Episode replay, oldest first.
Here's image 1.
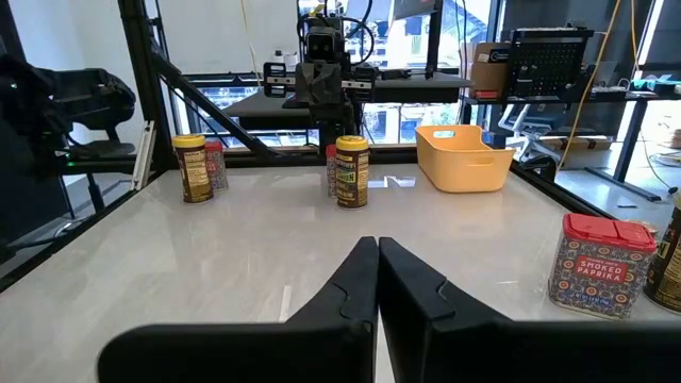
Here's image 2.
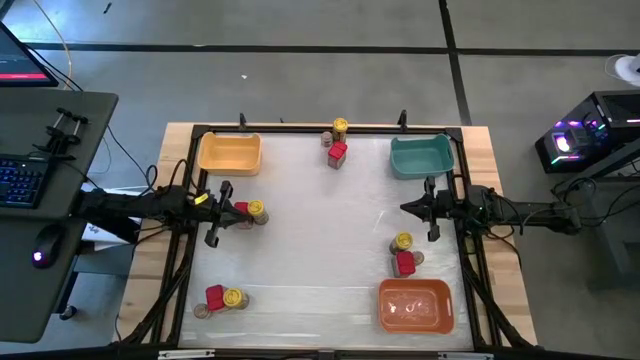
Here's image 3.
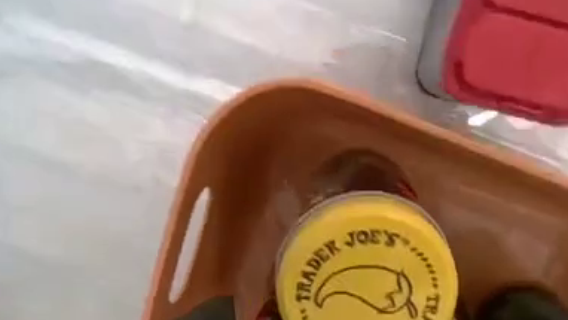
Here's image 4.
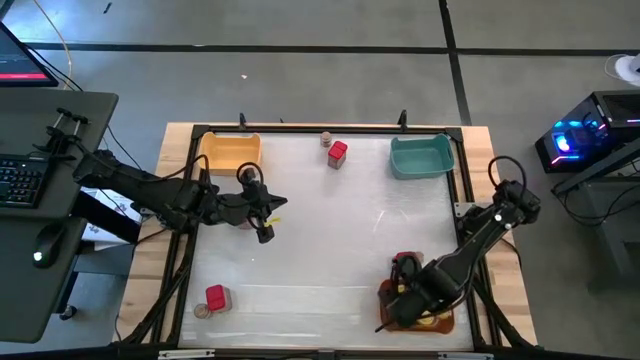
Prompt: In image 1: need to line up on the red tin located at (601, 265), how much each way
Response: To center the red tin located at (601, 265) on the tool axis, the gripper moves 217 millimeters right and 112 millimeters down.

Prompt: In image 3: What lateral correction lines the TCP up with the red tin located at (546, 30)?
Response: Seen from the wrist camera, the red tin located at (546, 30) is offset from the fingertips by 51 millimeters right.

